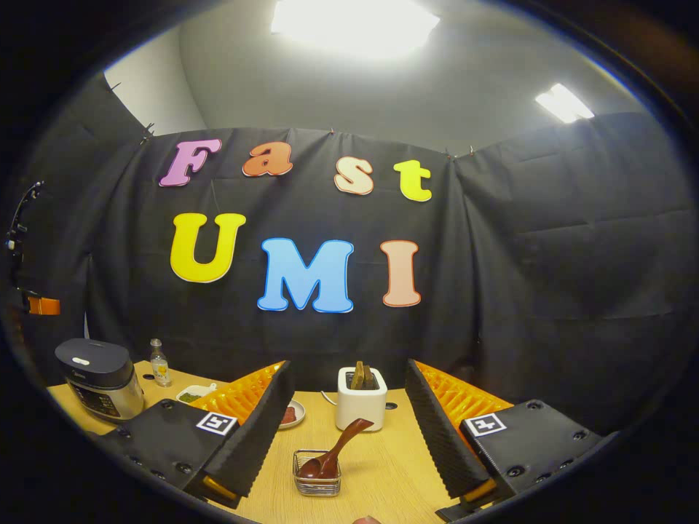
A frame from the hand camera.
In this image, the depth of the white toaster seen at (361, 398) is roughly 0.47m.
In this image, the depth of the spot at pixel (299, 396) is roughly 0.71m.
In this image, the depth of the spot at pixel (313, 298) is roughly 0.89m.
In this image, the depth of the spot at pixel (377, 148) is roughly 1.12m.
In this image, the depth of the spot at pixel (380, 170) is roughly 1.09m.
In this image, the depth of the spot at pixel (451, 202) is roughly 1.09m.
